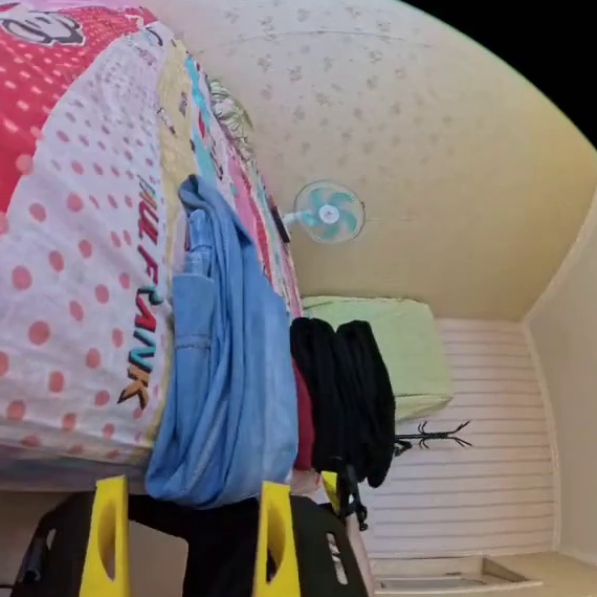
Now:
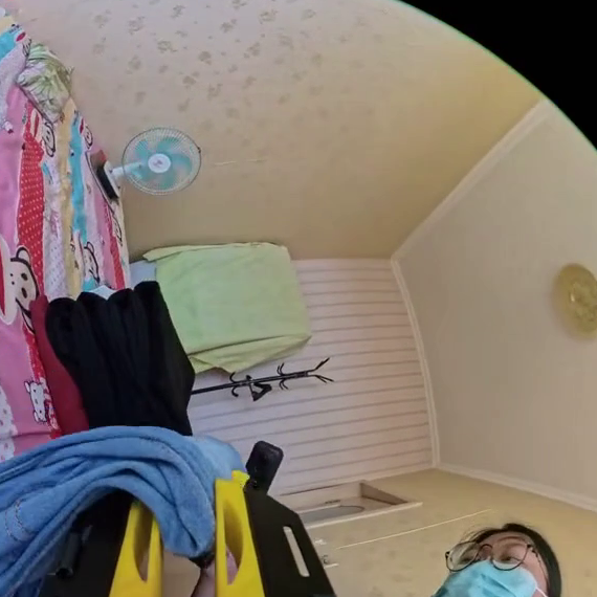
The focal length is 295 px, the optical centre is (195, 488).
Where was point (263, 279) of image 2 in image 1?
[410, 336]
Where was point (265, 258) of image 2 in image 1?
[409, 314]
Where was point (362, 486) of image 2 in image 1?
[484, 560]
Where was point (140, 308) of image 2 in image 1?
[364, 342]
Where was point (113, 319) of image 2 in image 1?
[343, 347]
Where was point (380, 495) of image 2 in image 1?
[502, 571]
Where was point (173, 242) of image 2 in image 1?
[326, 291]
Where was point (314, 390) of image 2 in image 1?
[453, 453]
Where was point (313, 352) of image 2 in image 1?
[453, 414]
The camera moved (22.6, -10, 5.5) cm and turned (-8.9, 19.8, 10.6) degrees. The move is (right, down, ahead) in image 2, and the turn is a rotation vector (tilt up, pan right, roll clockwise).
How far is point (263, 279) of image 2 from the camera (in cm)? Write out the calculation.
Match in image 1: (410, 336)
Lens distortion: too large to triangulate
Depth by eye ≈ 184.0 cm
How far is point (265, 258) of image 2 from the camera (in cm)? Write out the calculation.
Match in image 1: (409, 314)
Lens distortion: too large to triangulate
Depth by eye ≈ 180.6 cm
